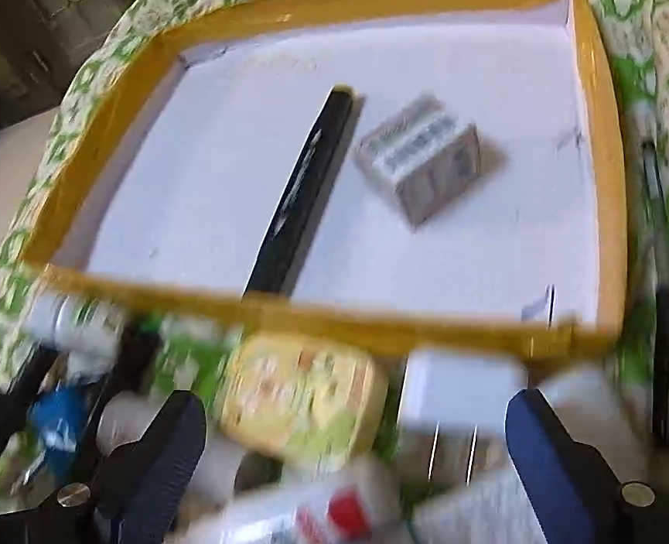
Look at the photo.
What's the depth to the black marker at (304, 185)?
The distance from the camera to the black marker at (304, 185) is 233 mm.
If you stretched a string from the small barcoded box at (425, 158) straight to the yellow-rimmed tray at (340, 320), how long would it be?
The estimated distance from the yellow-rimmed tray at (340, 320) to the small barcoded box at (425, 158) is 76 mm.
Camera-to-point (271, 217) range?
In this image, the depth of point (271, 217) is roughly 247 mm.
I want to know how far point (199, 68) is from the camera.
The photo places point (199, 68) at a depth of 356 mm.
Roughly how far is the yellow tin at (304, 398) from point (441, 225) in the actual scene?
The Euclidean distance from the yellow tin at (304, 398) to point (441, 225) measures 98 mm.
please estimate depth for the yellow tin at (304, 398)
Relative to the camera, the yellow tin at (304, 398) sits at a depth of 177 mm.
dist point (271, 217) to the black marker at (304, 185)?
As the crow flies, point (271, 217) to the black marker at (304, 185) is 27 mm.
Please determine whether the yellow-rimmed tray at (340, 320) is closer to the camera than point (133, 197). Yes or no?
yes
